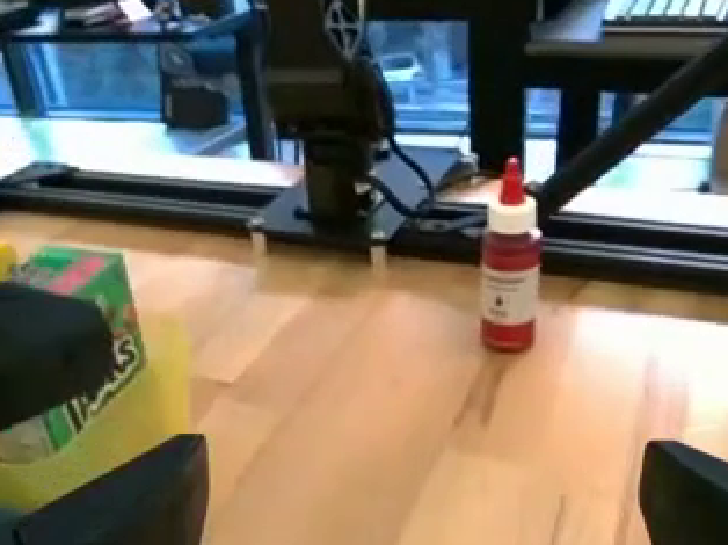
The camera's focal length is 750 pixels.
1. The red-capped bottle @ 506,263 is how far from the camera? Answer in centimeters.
About 44.7 centimeters.
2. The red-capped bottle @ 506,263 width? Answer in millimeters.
Just about 35 millimeters.
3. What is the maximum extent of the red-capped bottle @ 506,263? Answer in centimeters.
Somewhere around 12.0 centimeters.
